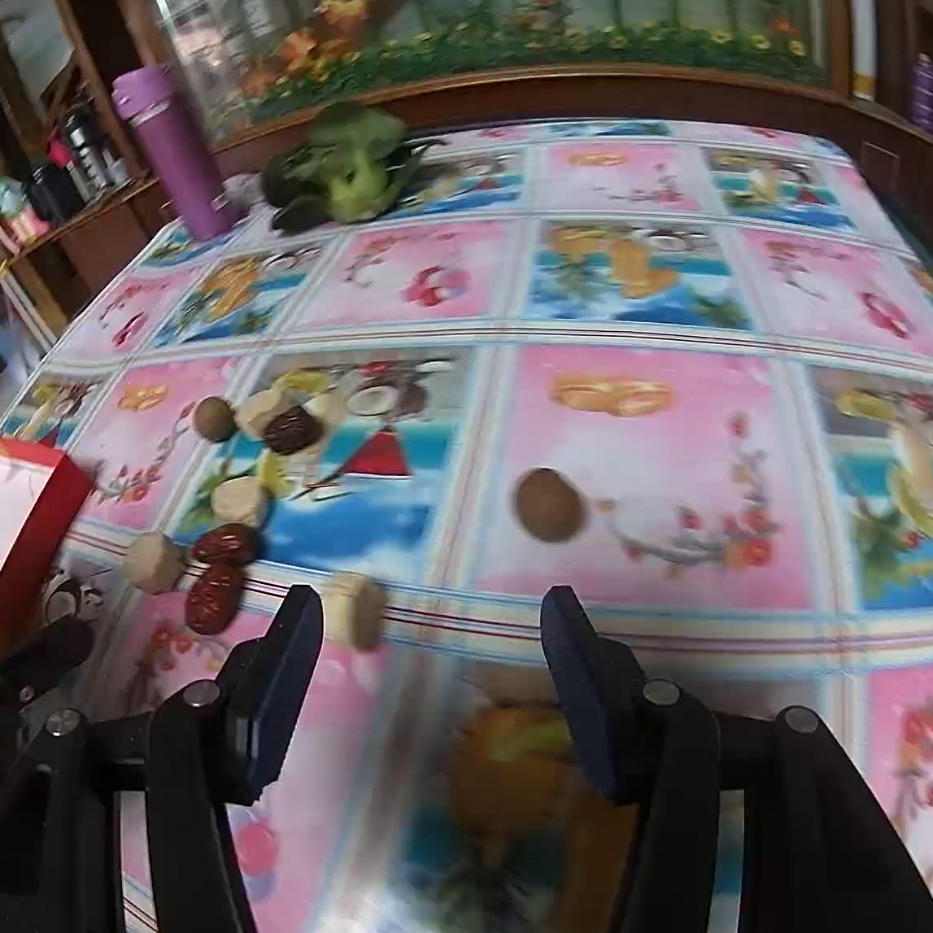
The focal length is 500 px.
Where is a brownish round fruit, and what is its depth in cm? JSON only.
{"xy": [547, 504], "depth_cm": 16.0}
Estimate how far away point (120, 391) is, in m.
0.312
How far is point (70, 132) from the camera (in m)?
1.109
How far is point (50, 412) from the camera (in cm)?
32.9
